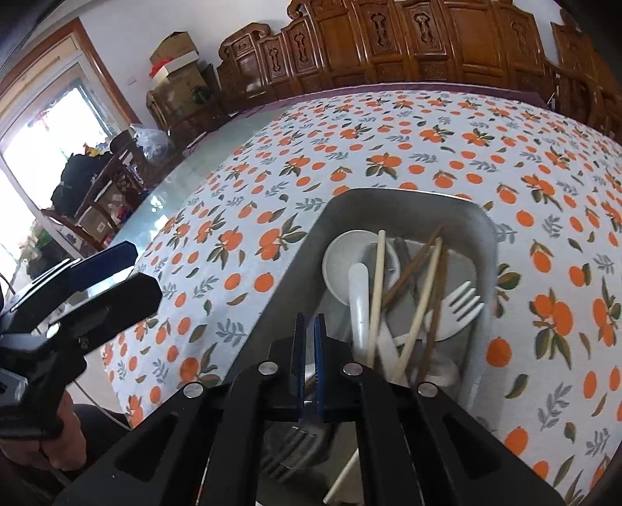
viewer distance to the surface at (141, 245) = 41.6 cm.
the surface at (486, 250) camera depth = 12.6 cm.
line length the surface at (141, 245) to the surface at (503, 230) = 58.8 cm.
sensor-to-surface at (370, 130) distance = 34.4 cm.
